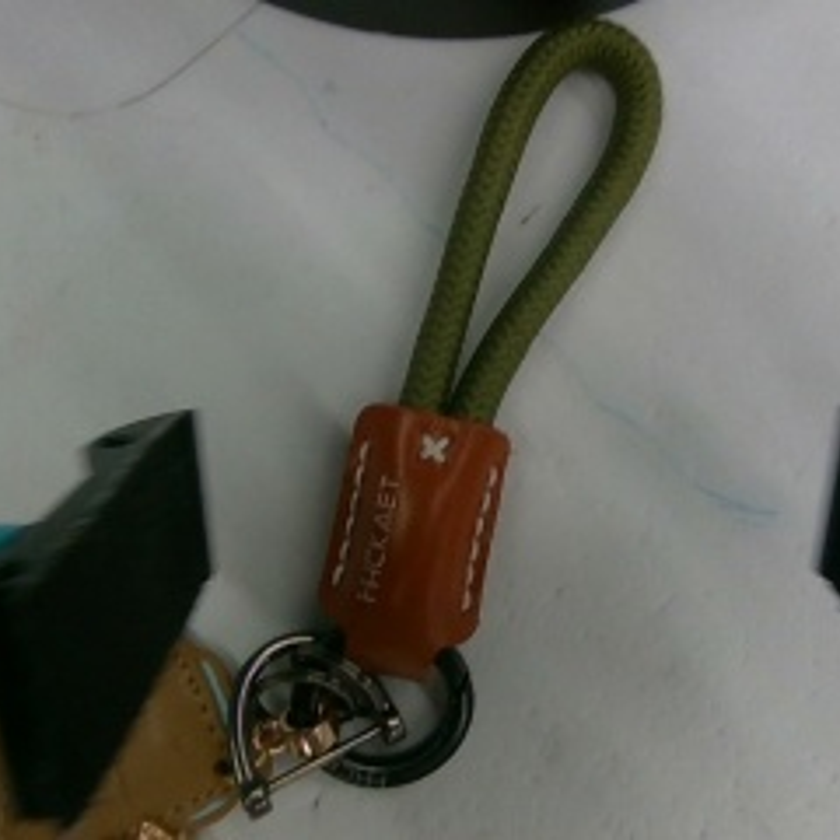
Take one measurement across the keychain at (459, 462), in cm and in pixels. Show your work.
Physical size ≈ 12.1 cm
Endpoints: (323, 768), (645, 49)
Size in the image = √((645 - 323)² + (768 - 49)²) = 788 px
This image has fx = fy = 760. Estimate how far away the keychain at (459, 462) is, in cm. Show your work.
Distance = focal length × physical size / size in the image = 760 × 12.1 / 788 = 11.7 cm
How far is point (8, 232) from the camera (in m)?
0.12
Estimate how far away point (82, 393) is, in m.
0.12
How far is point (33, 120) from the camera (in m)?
0.12
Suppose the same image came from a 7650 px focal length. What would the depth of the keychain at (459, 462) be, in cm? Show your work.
Distance = focal length × physical size / size in the image = 7650 × 12.1 / 788 = 117.5 cm
